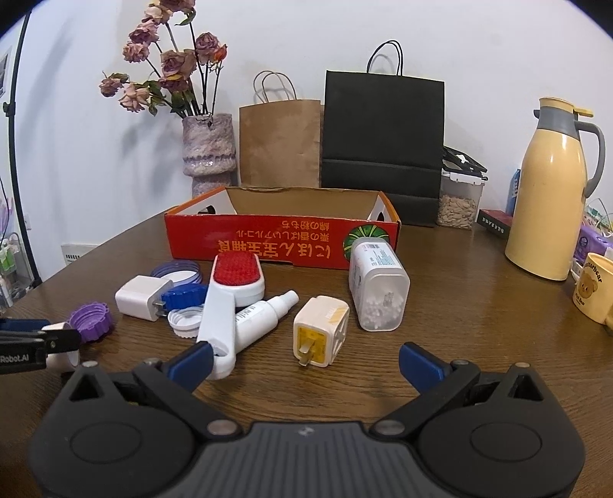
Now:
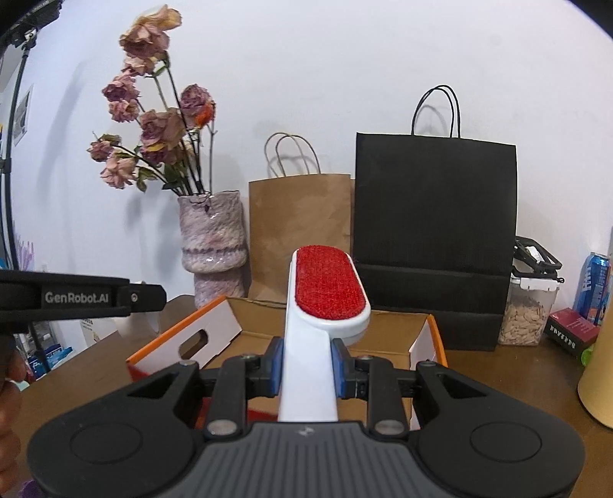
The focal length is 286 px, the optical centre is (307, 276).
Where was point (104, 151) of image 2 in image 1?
[114, 87]
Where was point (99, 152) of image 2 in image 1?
[109, 87]
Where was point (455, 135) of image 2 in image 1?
[399, 74]
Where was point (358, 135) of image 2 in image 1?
[328, 72]
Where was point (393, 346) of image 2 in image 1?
[356, 214]
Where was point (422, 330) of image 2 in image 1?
[376, 202]
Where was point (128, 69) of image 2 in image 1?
[150, 19]
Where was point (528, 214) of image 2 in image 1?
[461, 135]
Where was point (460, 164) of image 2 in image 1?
[401, 92]
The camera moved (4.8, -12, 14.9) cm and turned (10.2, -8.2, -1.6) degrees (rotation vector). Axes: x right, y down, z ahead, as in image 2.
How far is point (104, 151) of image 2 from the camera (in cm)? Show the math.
Same point in image 1: (114, 87)
Lens distortion: too large to triangulate
Estimated depth: about 46.9 cm
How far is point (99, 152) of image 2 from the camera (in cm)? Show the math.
Same point in image 1: (109, 87)
Lens distortion: too large to triangulate
Estimated depth: about 46.0 cm
